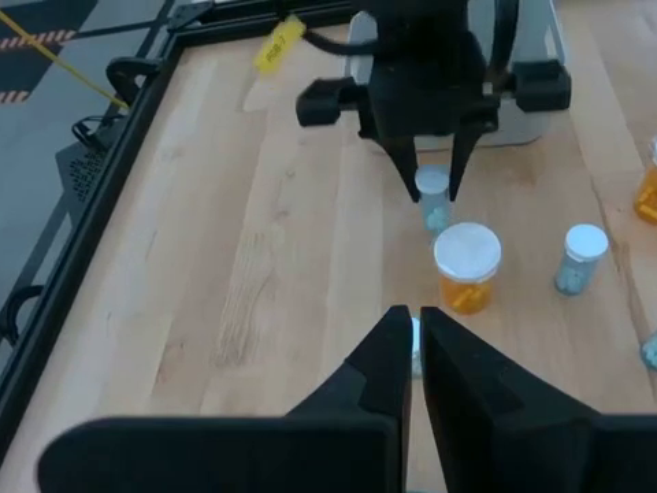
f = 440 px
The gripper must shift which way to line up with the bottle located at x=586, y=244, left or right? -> right
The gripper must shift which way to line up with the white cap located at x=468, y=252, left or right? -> right
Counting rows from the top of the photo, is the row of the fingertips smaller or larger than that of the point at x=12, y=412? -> smaller
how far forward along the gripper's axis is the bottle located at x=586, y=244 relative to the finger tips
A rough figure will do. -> 7 inches
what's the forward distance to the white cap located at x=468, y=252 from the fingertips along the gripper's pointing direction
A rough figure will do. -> 7 inches
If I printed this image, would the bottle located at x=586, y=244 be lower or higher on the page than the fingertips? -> higher
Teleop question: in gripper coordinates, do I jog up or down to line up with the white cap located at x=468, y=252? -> down
